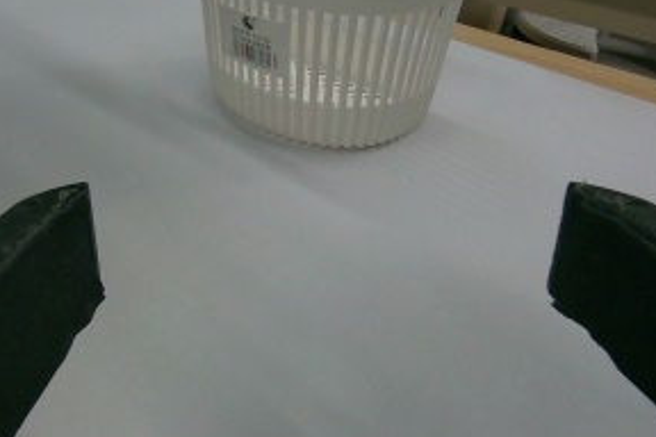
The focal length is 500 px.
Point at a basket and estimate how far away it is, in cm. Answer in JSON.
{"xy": [329, 35], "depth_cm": 24.3}
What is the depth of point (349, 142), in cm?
28.2
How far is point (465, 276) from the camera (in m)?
0.22
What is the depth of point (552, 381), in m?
0.18
